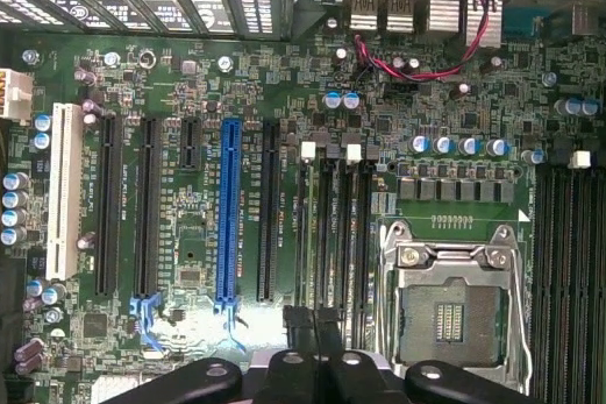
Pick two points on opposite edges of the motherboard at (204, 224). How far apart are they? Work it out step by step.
Real size ~ 27.3 cm
Endpoints: (9, 229), (541, 218)
Size in pixels = sqrt((541 - 9)**2 + (229 - 218)**2) = 532 px
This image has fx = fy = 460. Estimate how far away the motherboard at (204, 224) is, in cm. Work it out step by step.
Distance = focal length * real size / size in pixels = 460 * 27.3 / 532 = 23.6 cm
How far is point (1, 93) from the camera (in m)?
0.211
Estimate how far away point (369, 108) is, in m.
0.239
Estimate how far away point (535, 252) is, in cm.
23.9
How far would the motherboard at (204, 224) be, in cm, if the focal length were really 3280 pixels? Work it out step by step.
Distance = focal length * real size / size in pixels = 3280 * 27.3 / 532 = 168.3 cm
